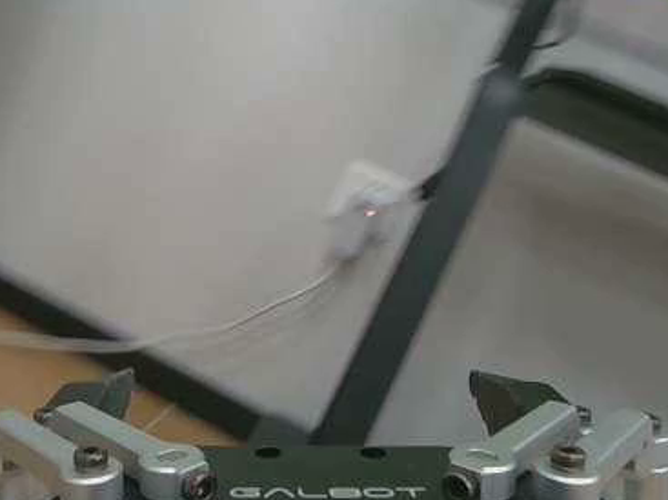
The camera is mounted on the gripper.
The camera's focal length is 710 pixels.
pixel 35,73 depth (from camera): 1006 millimetres
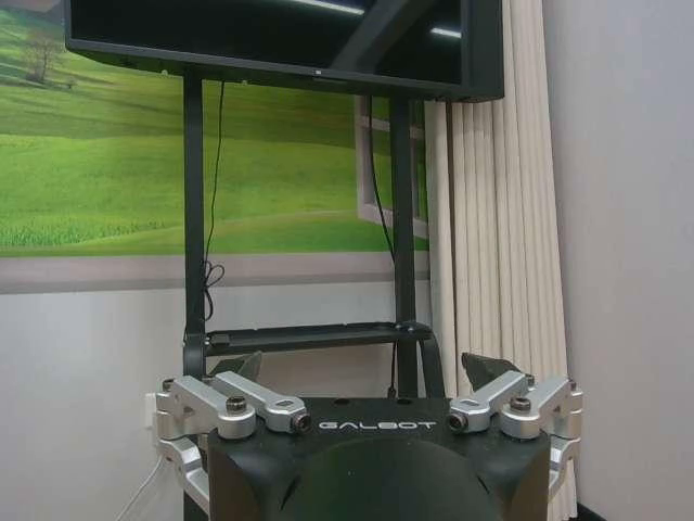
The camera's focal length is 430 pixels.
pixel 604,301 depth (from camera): 1075 millimetres
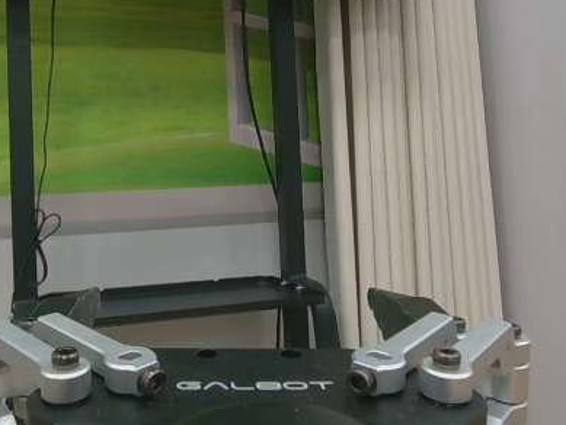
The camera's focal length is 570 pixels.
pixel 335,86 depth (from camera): 1167 millimetres
